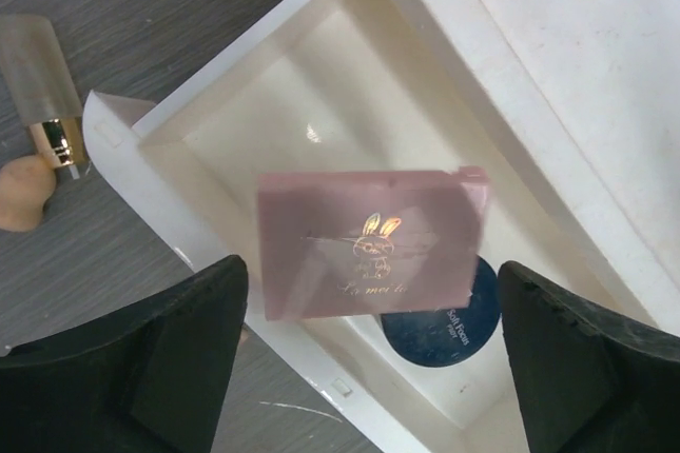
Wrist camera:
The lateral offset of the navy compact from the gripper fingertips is 31mm to the right.
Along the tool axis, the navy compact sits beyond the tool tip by 14mm.
